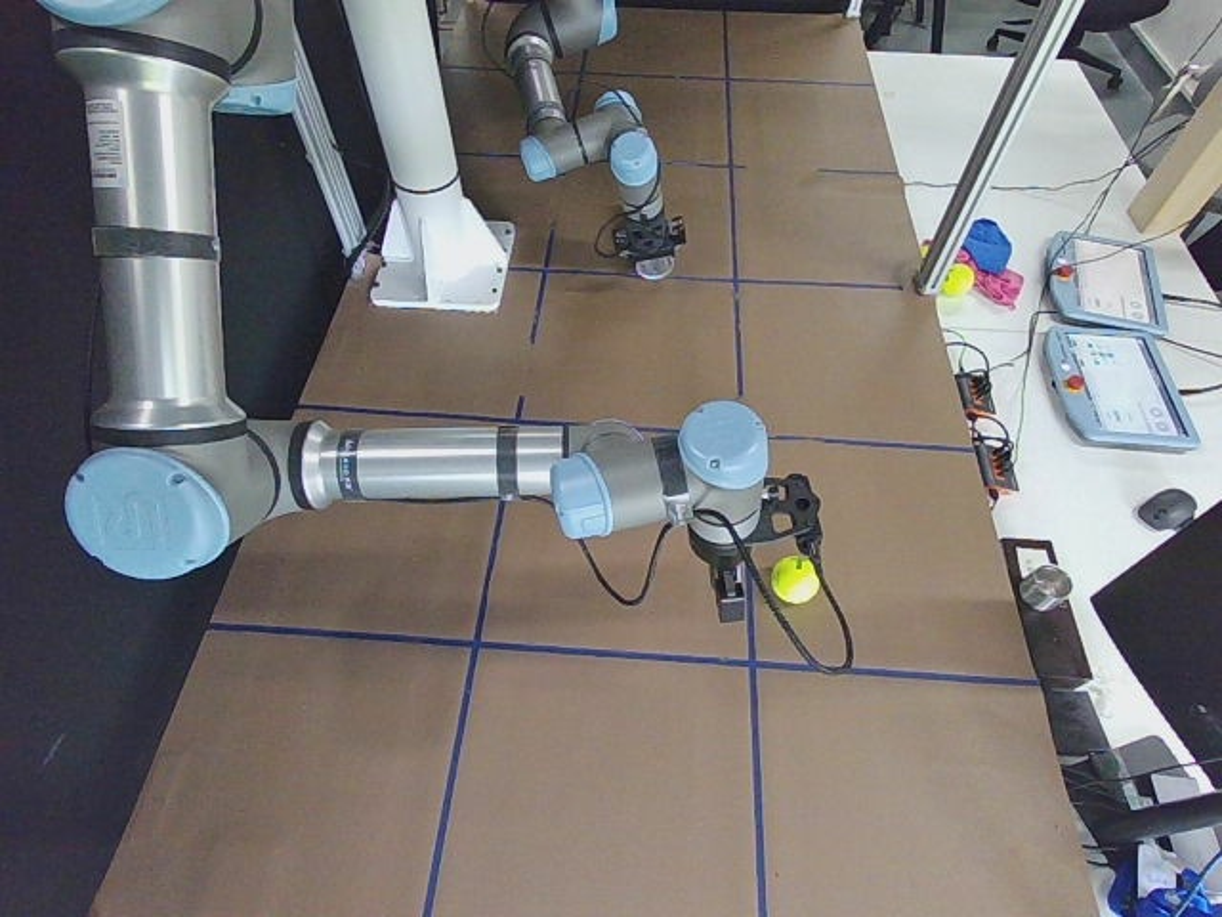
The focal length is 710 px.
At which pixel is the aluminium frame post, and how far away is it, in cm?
(1043, 41), 103.1 cm
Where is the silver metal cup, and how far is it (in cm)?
(1043, 587), 107.8 cm
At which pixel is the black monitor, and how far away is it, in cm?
(1165, 610), 88.2 cm
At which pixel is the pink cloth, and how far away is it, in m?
(1005, 287), 1.571 m
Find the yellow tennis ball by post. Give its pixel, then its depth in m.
(959, 279), 1.547 m
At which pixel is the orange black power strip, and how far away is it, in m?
(995, 457), 1.286 m
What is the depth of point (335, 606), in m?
1.055
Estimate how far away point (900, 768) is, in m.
0.924
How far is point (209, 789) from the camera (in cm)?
91.2
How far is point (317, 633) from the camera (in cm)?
103.2
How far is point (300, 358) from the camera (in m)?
1.463
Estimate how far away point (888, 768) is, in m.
0.924
